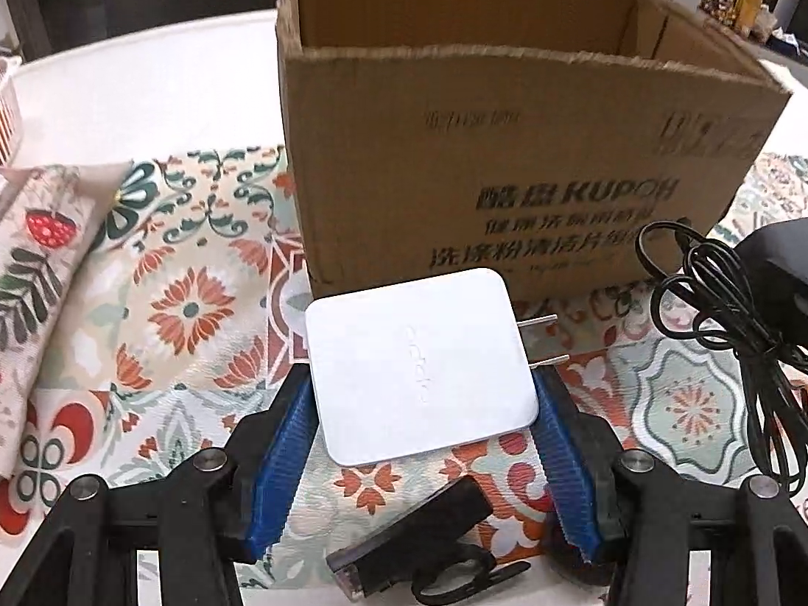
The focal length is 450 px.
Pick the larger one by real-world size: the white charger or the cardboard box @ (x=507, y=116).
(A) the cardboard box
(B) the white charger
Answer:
A
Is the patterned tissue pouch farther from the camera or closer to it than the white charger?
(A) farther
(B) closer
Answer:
A
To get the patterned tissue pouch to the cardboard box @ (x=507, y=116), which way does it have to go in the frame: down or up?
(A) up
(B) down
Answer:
A
